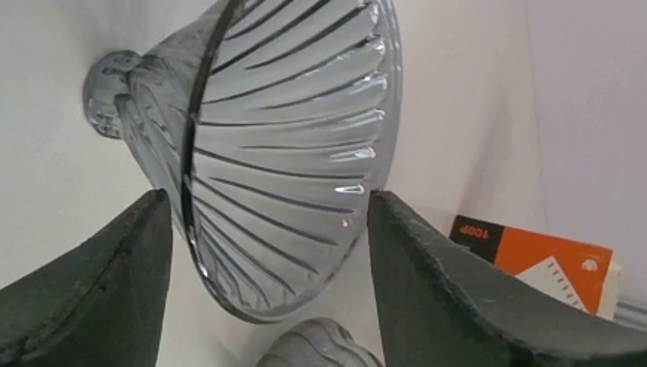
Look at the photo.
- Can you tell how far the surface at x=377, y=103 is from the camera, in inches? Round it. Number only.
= 9
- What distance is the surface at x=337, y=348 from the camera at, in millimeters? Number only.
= 350
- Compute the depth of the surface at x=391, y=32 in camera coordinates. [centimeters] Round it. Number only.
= 21
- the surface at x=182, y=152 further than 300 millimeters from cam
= No
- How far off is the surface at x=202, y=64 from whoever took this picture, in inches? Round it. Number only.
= 5
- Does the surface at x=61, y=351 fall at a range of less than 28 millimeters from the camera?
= No
